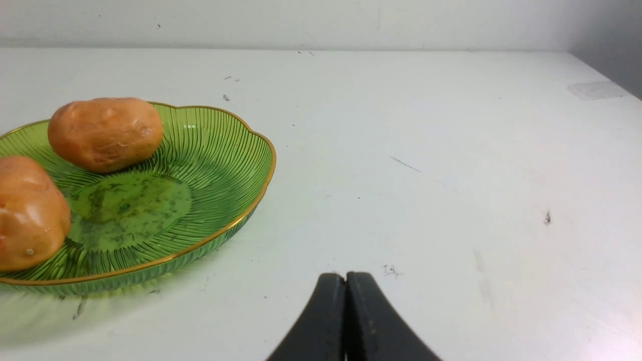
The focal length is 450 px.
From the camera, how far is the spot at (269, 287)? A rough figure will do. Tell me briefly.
I'd estimate 0.31 meters.
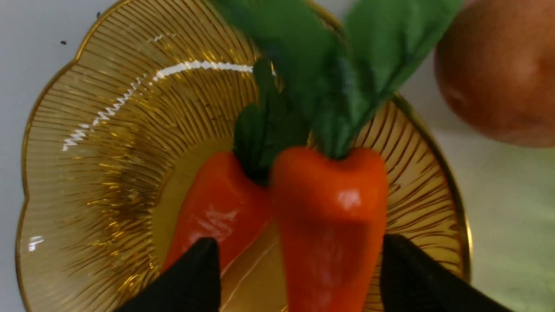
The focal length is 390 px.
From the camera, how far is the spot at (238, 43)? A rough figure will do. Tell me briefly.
I'd estimate 0.20 meters.
